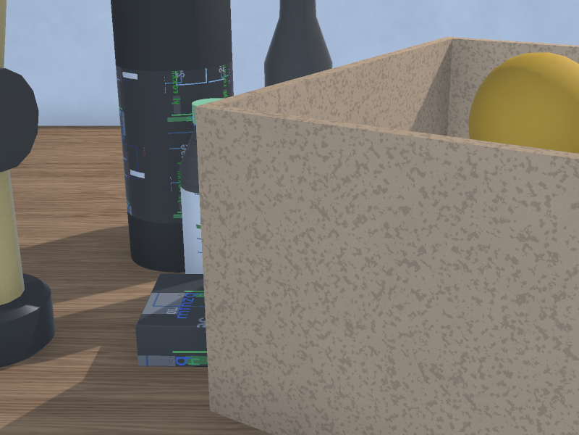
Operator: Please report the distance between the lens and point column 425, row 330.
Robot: about 36.9 cm
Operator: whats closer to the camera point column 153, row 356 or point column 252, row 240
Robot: point column 252, row 240
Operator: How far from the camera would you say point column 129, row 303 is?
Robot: about 59.6 cm
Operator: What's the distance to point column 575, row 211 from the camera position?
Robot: about 31.7 cm
